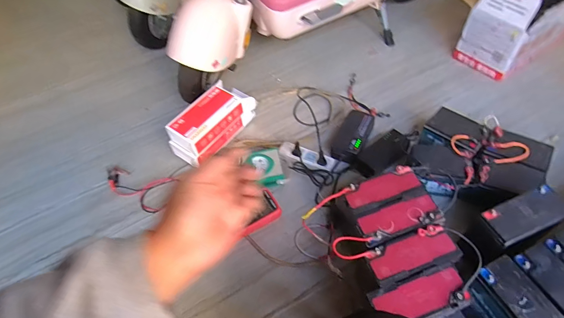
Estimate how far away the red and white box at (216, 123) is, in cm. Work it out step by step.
Edges: (175, 154), (245, 94)
Physical size ≈ 28.8 cm
Size in the image = √((245 − 175)² + (154 − 94)²) = 92 px
Focal length ≈ 330 px
Depth = focal length × physical size / size in the image = 330 × 28.8 / 92 = 103.3 cm
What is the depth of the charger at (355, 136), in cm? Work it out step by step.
Edges: (363, 111), (339, 160)
Physical size ≈ 16.6 cm
Size in the image = √((363 − 339)² + (160 − 111)²) = 55 px
Depth = focal length × physical size / size in the image = 330 × 16.6 / 55 = 99.6 cm
